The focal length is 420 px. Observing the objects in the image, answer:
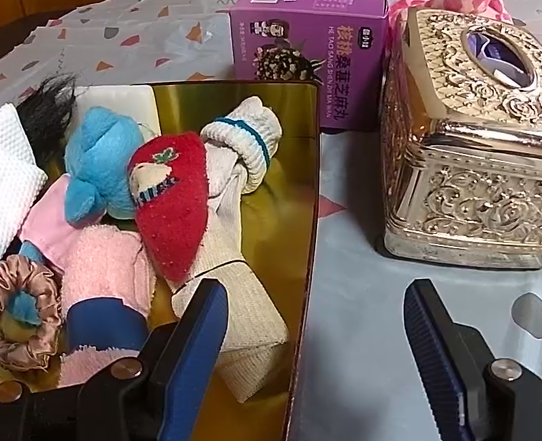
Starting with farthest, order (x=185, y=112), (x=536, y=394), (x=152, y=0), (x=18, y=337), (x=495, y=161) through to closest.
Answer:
(x=152, y=0) > (x=185, y=112) > (x=18, y=337) > (x=495, y=161) > (x=536, y=394)

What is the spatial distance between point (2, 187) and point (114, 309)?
0.13m

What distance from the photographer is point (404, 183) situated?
0.669ft

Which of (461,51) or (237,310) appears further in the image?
(461,51)

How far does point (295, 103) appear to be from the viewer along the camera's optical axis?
30.6 centimetres

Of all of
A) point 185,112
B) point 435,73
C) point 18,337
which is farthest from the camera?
point 185,112

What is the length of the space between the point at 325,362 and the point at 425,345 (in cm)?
11.8

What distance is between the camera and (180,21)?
1.745ft

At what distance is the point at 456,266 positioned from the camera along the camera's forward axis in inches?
9.38

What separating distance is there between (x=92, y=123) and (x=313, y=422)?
21.2cm

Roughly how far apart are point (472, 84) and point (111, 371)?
0.666 feet

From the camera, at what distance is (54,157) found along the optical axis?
307 millimetres

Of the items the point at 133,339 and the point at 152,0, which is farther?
the point at 152,0

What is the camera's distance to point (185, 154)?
231 mm

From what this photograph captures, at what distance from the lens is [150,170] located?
0.722 ft

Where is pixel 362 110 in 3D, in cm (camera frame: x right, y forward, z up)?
(7.3, 32.2, 8.8)

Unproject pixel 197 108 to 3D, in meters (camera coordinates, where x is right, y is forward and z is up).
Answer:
(-0.061, 0.326, 0.089)

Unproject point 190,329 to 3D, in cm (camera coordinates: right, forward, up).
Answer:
(-2.0, 9.8, -2.6)

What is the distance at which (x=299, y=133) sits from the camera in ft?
1.06

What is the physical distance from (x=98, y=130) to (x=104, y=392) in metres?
0.20

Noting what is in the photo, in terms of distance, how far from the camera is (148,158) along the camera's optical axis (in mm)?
236

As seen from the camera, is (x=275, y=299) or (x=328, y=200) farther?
(x=328, y=200)

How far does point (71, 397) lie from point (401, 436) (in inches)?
6.12
